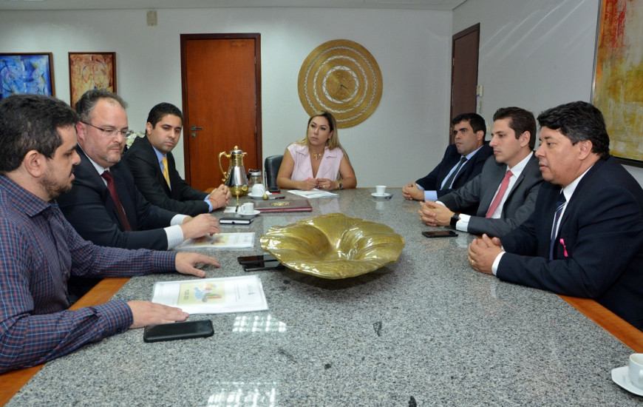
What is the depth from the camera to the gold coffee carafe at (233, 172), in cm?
313.5
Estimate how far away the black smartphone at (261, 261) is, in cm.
169.8
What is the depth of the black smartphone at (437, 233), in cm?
211.5
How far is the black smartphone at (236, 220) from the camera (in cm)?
239.1
